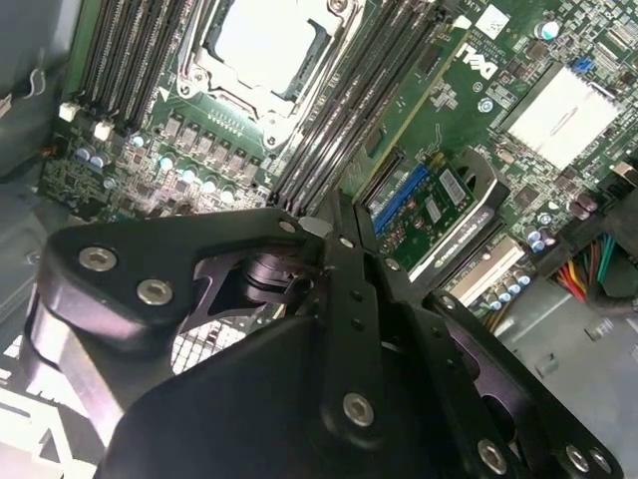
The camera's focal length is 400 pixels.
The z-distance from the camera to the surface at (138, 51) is 21.3 cm.
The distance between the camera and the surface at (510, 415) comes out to 10.0 cm.
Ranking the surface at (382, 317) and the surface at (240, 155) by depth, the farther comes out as the surface at (240, 155).
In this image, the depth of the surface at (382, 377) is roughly 7.4 cm.
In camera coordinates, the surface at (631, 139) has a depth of 22.8 cm.
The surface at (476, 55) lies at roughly 20.9 cm from the camera.
